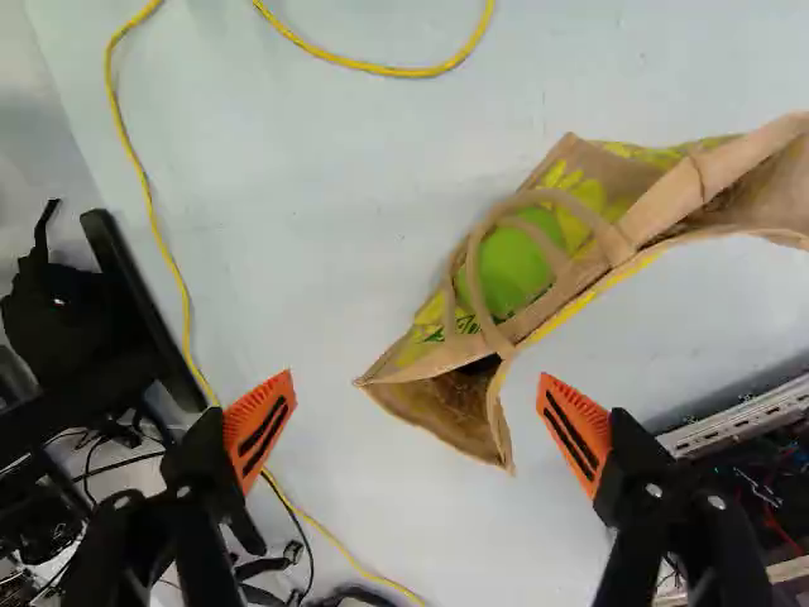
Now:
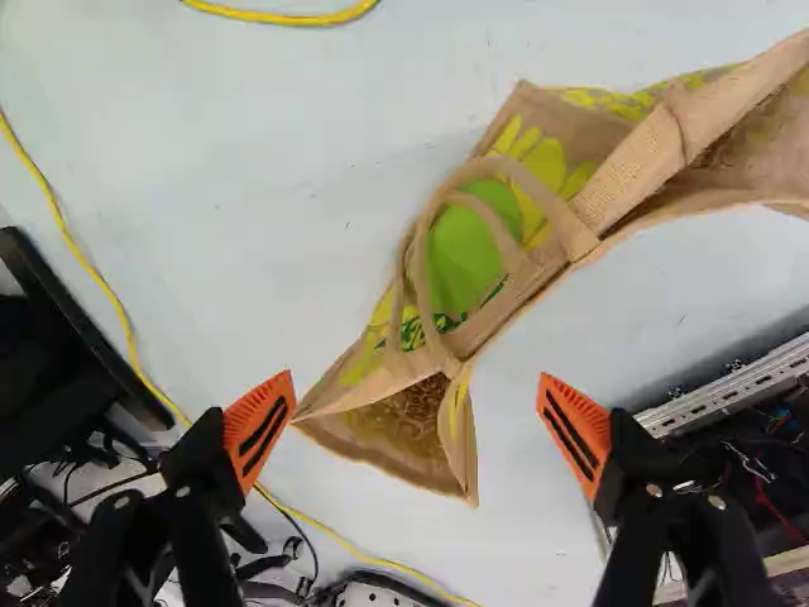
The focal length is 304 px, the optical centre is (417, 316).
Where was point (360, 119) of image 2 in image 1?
[429, 152]
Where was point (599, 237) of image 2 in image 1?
[636, 249]
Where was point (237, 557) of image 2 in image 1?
[234, 556]
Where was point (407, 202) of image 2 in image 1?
[458, 223]
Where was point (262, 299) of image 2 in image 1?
[315, 296]
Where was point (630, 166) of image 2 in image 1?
[661, 200]
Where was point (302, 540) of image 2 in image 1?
[303, 546]
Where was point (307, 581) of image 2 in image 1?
[298, 594]
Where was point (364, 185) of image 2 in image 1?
[424, 205]
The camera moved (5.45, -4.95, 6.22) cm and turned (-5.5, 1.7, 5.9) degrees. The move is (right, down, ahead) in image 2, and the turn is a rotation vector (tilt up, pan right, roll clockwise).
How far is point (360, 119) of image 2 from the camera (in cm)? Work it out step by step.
In image 1: (429, 152)
Lens distortion: small
Corrected for the turn = (429, 152) rotated by (5.5, -1.7, -5.9) degrees = (401, 112)
Shift in x = 401 - 360 = 41 px
Pixels from centre = 401 - 417 = -16 px
Depth = (focal length * move right - pixels from centre * move ahead) / shift = (304 * 5.45 - (-16) * 6.22) / 41 = (1656.8 - (-99.52)) / 41 = 1756.32 / 41 = 42.8 cm
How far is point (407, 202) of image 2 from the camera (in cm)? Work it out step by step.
In image 1: (458, 223)
Lens distortion: small
Corrected for the turn = (458, 223) rotated by (5.5, -1.7, -5.9) degrees = (439, 187)
Shift in x = 439 - 407 = 32 px
Pixels from centre = 439 - 417 = 22 px
Depth = (focal length * move right - pixels from centre * move ahead) / shift = (304 * 5.45 - 22 * 6.22) / 32 = (1656.8 - 136.84) / 32 = 1519.96 / 32 = 47.5 cm
